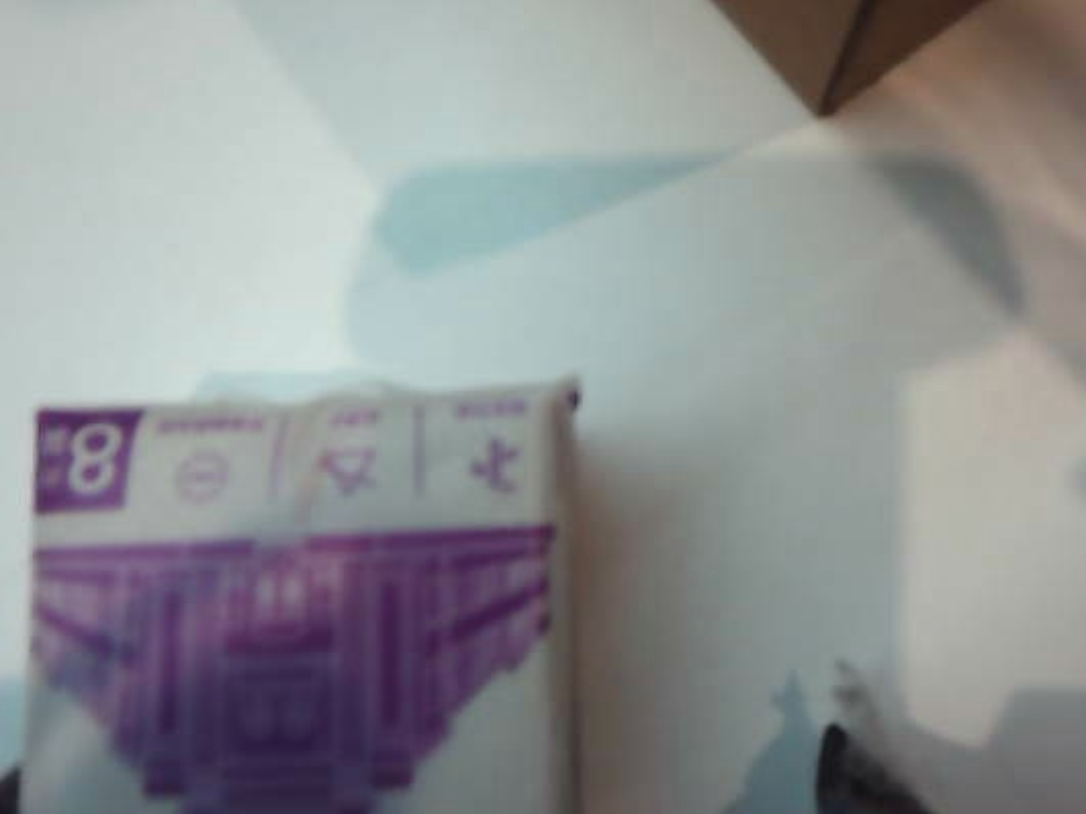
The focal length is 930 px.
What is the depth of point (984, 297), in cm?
11.7
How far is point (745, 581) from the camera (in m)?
0.113
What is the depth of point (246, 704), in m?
0.079
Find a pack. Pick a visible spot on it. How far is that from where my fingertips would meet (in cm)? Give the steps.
Where the fingertips would meet: pixel (450, 765), depth ≈ 9.5 cm
Pack: pixel (301, 616), depth ≈ 8.0 cm
Ahead = object depth − fingertip depth = 8.0 − 9.5 = -1.5 cm
Right of the fingertips ≈ -1.1 cm
Down from the fingertips ≈ -1.9 cm
Total distance = √(ahead² + right² + down²) = √((-1.5)² + (-1.1)² + (-1.9)²) = 2.7 cm
